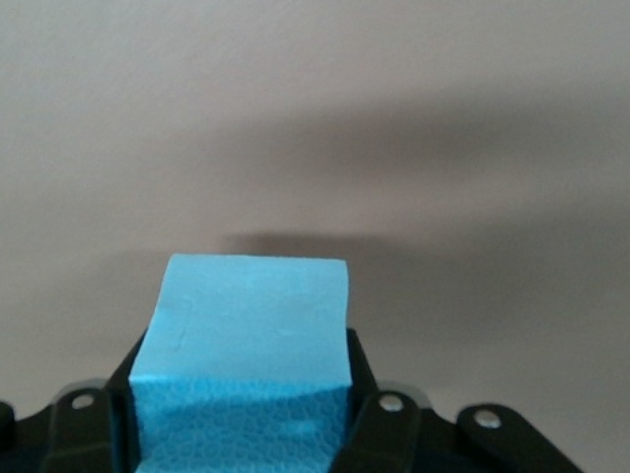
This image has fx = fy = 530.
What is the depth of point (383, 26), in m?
0.209
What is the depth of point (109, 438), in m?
0.104
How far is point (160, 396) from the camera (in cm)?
13.0
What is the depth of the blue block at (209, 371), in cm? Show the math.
True size ≈ 5.4 cm
Opposite edges: (132, 371), (349, 371)
Size in the image = 349 - 132 = 217 px
Distance = focal length * true size / size in the image = 530 * 5.4 / 217 = 13.2 cm
